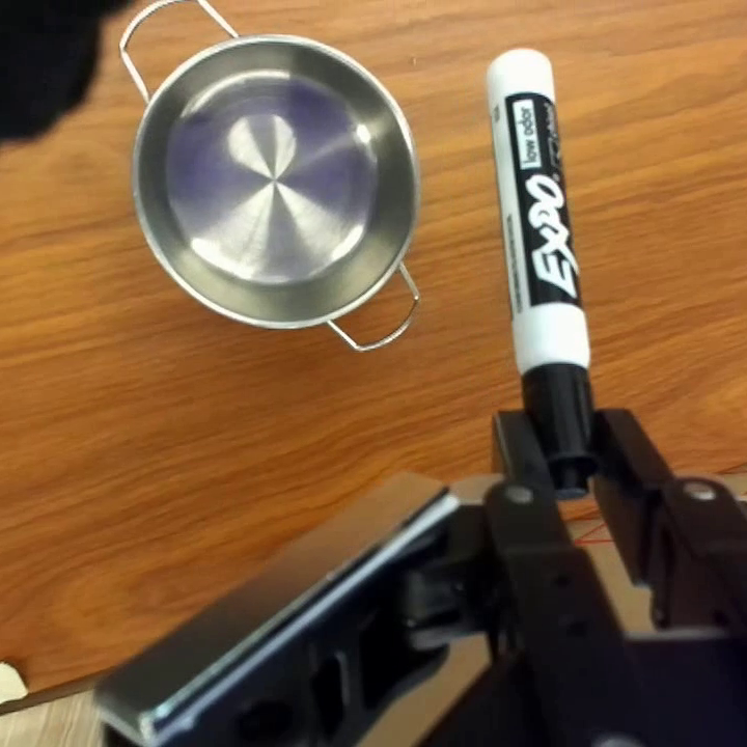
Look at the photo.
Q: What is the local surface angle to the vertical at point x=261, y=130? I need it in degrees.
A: about 63°
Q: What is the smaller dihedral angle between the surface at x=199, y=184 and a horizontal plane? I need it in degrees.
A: about 39°
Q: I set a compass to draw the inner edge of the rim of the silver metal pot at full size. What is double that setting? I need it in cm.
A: about 9.2 cm
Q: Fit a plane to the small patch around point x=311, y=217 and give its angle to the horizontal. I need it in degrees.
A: about 3°
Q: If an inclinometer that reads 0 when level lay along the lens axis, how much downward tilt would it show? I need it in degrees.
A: about 72°
